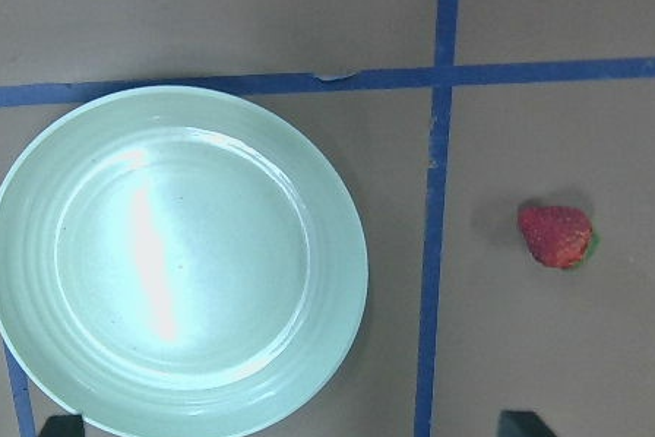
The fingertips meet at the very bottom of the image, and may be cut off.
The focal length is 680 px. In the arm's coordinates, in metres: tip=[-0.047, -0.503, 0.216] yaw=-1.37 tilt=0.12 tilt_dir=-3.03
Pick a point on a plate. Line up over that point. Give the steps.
Plate: at (176, 246)
Where the gripper would land: (275, 211)
Error right in the picture ~ -0.053 m
Error up in the picture ~ -0.019 m
Picture right, in the arm's axes = (cos(yaw), sin(yaw)) = (cos(-1.37), sin(-1.37)) = (0.199, -0.980)
Picture up, in the arm's axes = (-sin(yaw), cos(yaw)) = (0.980, 0.199)
Move = error right * picture right + error up * picture up = -0.053 * (0.199, -0.980) + (-0.019) * (0.980, 0.199) = (-0.029, 0.048) m
Goal = tip + move = (-0.047, -0.503) + (-0.029, 0.048) = (-0.076, -0.455) m
Distance to move = sqrt((-0.029)**2 + 0.048**2) = 0.056 m
Lined up to begin with (within 0.02 m)? 0.056 >= 0.02, so no
